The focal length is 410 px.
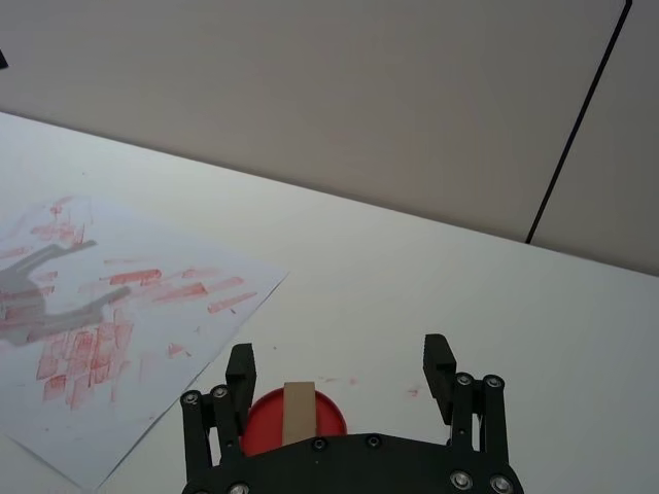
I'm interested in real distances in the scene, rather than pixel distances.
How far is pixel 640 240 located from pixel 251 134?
44.5cm

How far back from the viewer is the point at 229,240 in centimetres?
41.1

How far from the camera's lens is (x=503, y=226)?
1.483ft

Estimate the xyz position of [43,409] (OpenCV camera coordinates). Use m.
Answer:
(-0.184, 0.104, 0.256)

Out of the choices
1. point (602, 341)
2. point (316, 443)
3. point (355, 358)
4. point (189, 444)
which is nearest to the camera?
point (316, 443)

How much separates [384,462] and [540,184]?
0.390 metres

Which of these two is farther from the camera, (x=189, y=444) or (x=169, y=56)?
(x=169, y=56)

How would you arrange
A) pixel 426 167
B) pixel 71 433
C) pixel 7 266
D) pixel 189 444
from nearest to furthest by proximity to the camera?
pixel 189 444 < pixel 71 433 < pixel 7 266 < pixel 426 167

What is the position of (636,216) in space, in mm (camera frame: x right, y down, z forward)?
(305, -31, 400)

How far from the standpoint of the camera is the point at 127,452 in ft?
0.778

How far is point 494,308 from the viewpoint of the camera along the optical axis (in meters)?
0.356

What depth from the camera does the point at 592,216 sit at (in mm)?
414

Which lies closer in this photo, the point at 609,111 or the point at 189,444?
the point at 189,444

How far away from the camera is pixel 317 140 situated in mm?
474

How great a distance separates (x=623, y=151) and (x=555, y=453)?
0.933 ft

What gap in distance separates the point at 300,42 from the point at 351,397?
1.159 ft

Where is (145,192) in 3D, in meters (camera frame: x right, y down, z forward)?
(-0.217, -0.064, 0.471)

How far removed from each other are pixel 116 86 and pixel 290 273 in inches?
14.80

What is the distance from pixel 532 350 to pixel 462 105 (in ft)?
0.786

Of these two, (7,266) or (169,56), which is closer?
(7,266)

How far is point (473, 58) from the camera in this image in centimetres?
37.7

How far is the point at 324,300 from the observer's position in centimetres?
35.1

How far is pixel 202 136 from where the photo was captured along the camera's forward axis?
52.6 centimetres
